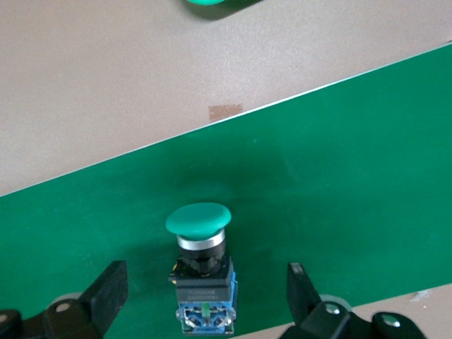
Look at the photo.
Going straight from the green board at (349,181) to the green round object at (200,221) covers 4 inches.
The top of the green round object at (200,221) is 4 inches above the table.
